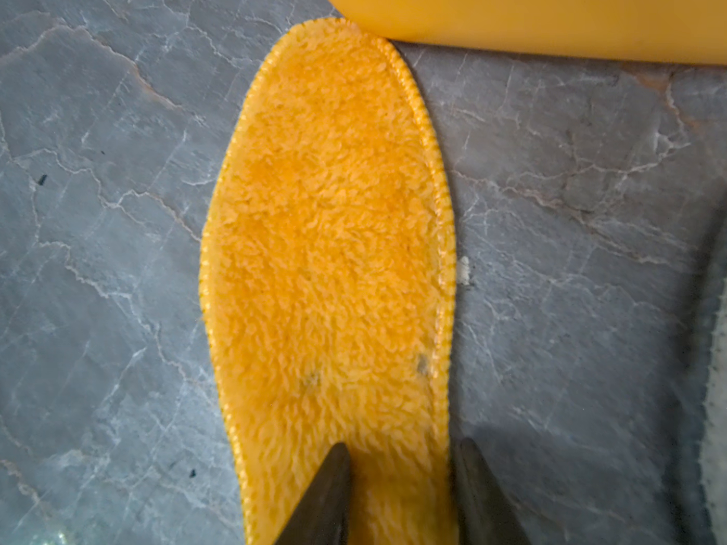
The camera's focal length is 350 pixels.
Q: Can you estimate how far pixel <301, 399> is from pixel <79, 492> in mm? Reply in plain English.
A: roughly 79 millimeters
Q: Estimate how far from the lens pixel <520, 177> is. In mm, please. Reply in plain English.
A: It's roughly 105 millimeters from the lens.
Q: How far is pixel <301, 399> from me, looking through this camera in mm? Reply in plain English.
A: It's about 104 millimeters away.
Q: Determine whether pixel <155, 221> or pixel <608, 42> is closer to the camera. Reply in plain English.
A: Pixel <608, 42> is the nearer one.
